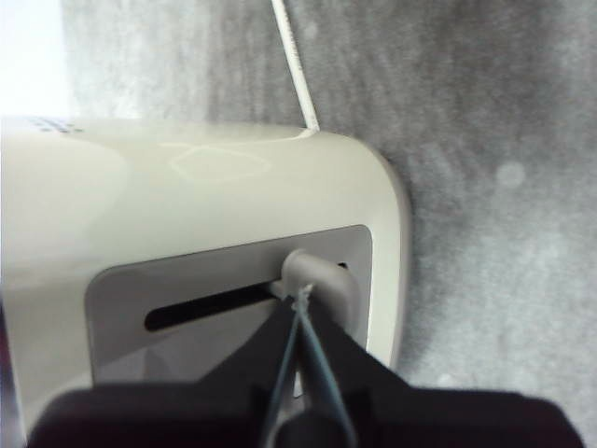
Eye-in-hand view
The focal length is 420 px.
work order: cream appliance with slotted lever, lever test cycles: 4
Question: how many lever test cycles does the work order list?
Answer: 4 cycles

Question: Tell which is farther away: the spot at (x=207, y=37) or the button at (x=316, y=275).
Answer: the spot at (x=207, y=37)

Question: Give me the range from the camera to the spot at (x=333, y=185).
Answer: Roughly 16.7 centimeters from the viewpoint.

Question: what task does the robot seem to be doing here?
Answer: it seems to be working the sliding lever on a cream appliance that looks like a toaster.

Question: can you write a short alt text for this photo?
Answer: a dark gripper reaches for a lever on the grey panel of a cream appliance sitting on a mottled grey surface.

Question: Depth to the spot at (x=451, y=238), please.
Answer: Depth: 19.6 centimeters.

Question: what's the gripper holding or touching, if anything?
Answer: its tips are at the light grey lever that sticks out by the slot, and it looks like they're touching it.

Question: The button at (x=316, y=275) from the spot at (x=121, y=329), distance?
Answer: Somewhere around 5.8 centimeters.

